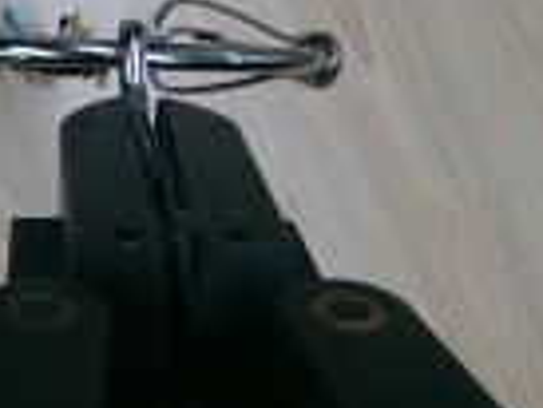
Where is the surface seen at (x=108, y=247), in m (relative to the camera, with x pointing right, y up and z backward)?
(-0.015, -0.004, -0.079)

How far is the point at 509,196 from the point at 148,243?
1.093ft

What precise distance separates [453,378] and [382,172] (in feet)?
1.01

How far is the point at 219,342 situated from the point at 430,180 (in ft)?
1.01

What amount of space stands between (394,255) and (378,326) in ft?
1.01

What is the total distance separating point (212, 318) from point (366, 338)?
0.01 meters

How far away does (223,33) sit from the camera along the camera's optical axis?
339 mm

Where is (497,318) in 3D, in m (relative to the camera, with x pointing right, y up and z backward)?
(0.091, -0.047, -0.402)

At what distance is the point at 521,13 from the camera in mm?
384

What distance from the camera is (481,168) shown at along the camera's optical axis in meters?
0.39

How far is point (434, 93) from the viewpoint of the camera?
376mm

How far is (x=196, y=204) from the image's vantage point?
87mm

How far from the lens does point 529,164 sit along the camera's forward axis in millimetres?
396

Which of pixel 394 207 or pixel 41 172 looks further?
pixel 394 207

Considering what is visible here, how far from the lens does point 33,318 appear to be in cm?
7.0

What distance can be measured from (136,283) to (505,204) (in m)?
0.33

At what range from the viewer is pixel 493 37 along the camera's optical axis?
38.1 centimetres

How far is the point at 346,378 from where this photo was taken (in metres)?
0.07

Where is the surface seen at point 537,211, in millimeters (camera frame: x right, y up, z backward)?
(108, -2, -401)
